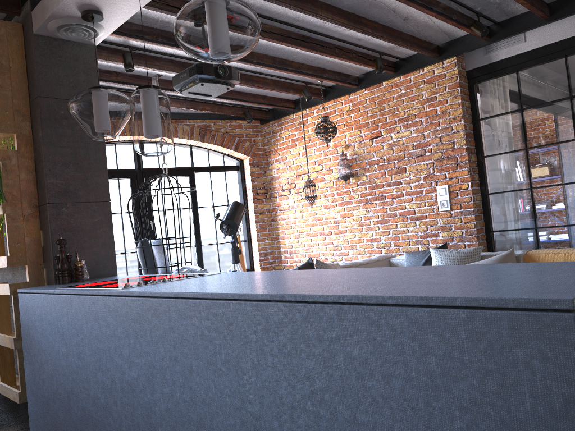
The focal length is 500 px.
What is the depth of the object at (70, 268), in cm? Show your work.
Edges: (68, 253), (74, 282)
Real span ≈ 17.8 cm
Apparent span = sqrt((74 - 68)^2 + (282 - 253)^2) = 30 px
Distance from the camera = focal length * real span / apparent span = 500 * 17.8 / 30 = 296.7 cm
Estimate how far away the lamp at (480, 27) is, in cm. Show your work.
Edges: (472, 23), (487, 35)
Real span ≈ 16.7 cm
Apparent span = sqrt((487 - 472)^2 + (35 - 23)^2) = 19 px
Distance from the camera = focal length * real span / apparent span = 500 * 16.7 / 19 = 439.5 cm
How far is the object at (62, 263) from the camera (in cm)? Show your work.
Edges: (61, 236), (61, 284)
Real span ≈ 28.5 cm
Apparent span = 284 - 236 = 48 px
Distance from the camera = focal length * real span / apparent span = 500 * 28.5 / 48 = 296.9 cm
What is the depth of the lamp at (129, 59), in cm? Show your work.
Edges: (127, 51), (130, 72)
Real span ≈ 18.4 cm
Apparent span = sqrt((130 - 127)^2 + (72 - 51)^2) = 21 px
Distance from the camera = focal length * real span / apparent span = 500 * 18.4 / 21 = 438.1 cm
